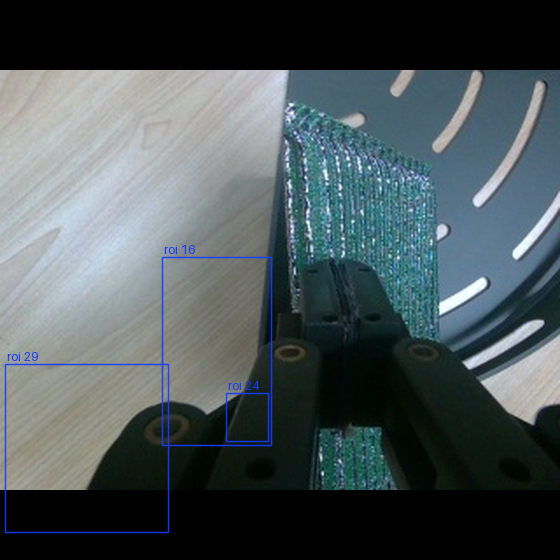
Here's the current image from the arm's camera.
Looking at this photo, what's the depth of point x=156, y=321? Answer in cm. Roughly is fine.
21
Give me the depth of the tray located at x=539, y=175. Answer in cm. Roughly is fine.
22
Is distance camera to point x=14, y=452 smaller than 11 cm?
no
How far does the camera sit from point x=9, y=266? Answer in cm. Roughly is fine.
21
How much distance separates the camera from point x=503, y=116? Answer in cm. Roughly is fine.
22
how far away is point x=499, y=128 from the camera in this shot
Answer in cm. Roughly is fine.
22
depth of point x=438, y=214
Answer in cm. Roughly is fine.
22
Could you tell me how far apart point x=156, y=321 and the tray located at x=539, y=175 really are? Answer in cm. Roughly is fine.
24
